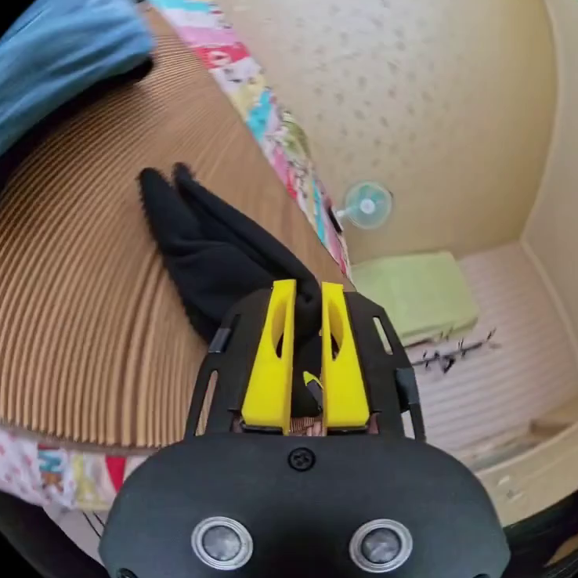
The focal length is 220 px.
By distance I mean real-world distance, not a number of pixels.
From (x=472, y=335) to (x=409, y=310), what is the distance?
0.91 meters

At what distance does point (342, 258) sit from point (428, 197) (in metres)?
1.13

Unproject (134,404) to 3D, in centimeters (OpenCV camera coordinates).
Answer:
(-15.3, 11.1, 17.0)

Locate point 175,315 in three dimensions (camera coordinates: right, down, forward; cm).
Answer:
(-14.1, 3.2, 25.5)

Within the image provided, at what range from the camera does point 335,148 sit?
1388 mm

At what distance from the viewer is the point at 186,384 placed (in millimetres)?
235

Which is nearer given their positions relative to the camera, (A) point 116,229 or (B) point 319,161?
(A) point 116,229

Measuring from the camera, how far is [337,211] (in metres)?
1.68

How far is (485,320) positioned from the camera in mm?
1911

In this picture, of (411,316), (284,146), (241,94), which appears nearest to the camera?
(241,94)

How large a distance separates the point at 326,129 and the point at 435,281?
1890 mm

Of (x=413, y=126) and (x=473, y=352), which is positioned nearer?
(x=413, y=126)

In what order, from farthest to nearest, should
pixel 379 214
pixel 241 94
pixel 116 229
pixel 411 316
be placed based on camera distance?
pixel 411 316 > pixel 379 214 > pixel 241 94 > pixel 116 229

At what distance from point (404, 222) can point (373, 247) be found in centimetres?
44.0

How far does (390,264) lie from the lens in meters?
2.35

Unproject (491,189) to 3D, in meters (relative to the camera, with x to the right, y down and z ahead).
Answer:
(1.987, -0.999, 1.463)

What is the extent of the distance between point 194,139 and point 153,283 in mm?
325

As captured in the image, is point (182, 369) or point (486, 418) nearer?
point (182, 369)

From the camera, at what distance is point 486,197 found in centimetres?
154.5

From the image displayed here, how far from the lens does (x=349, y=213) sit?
5.164 feet

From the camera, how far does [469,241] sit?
2082mm

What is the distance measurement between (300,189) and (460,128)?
1.45 metres

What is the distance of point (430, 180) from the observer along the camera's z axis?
152.5 centimetres
